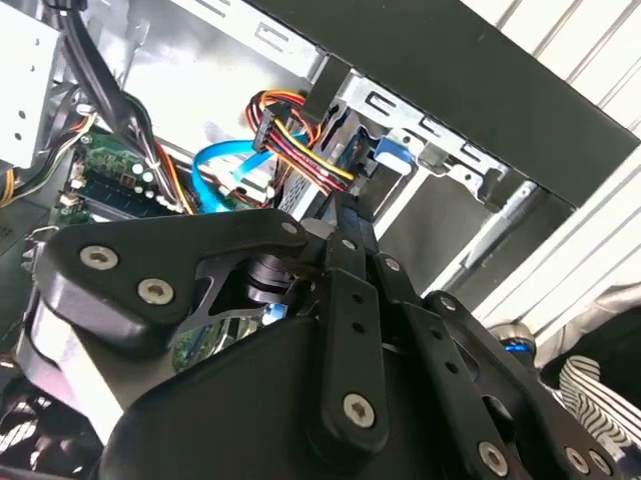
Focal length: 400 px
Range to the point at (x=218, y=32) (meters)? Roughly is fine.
0.29 meters or so.
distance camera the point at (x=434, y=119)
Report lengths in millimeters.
Depth: 157 millimeters.
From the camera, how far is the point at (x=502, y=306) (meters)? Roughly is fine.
0.45 meters.
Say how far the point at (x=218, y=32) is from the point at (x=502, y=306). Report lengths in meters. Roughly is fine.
0.40 meters or so.
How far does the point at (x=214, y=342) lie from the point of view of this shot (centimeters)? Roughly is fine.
The point at (x=214, y=342) sits about 35 centimeters away.
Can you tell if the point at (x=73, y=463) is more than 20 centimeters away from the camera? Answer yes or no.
yes
